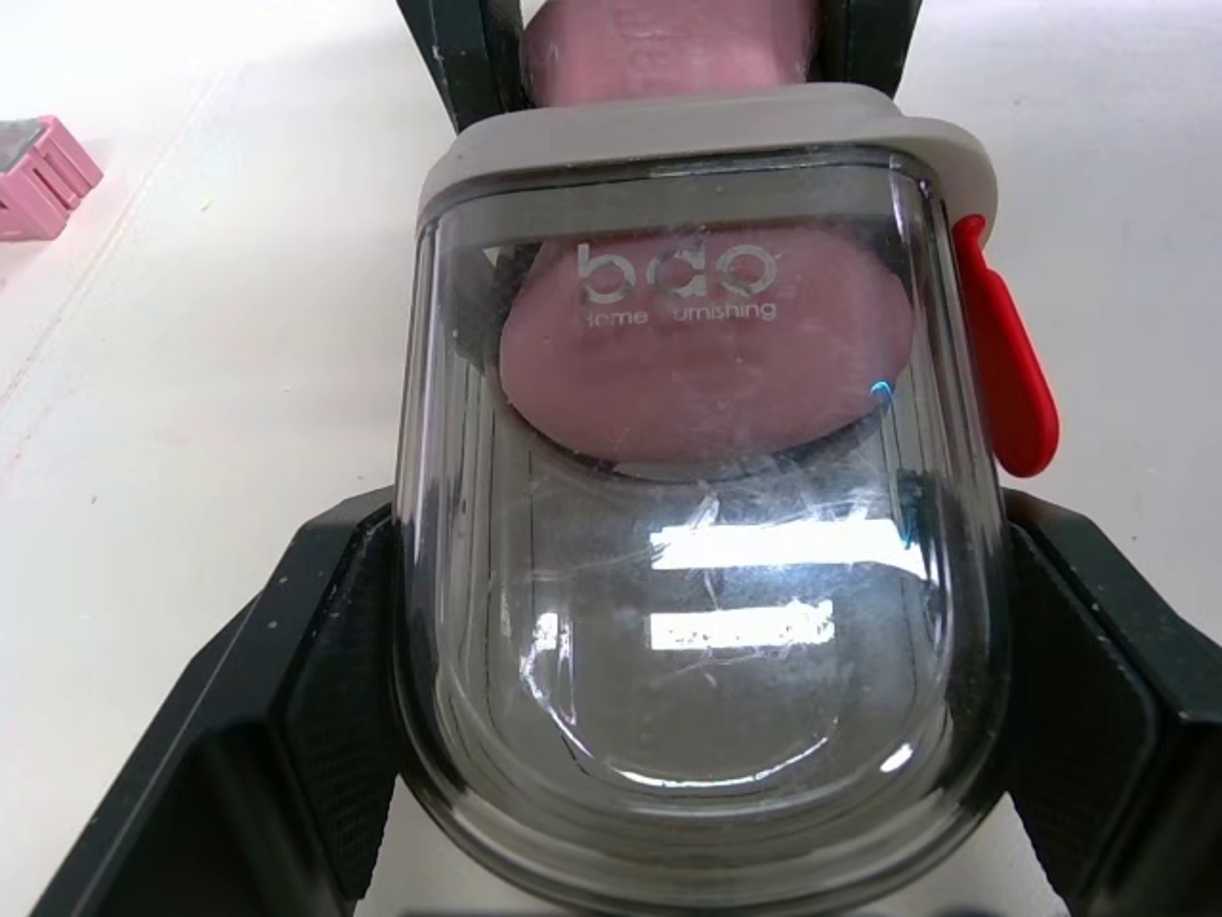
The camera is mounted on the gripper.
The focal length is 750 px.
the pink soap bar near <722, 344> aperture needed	2.5 centimeters
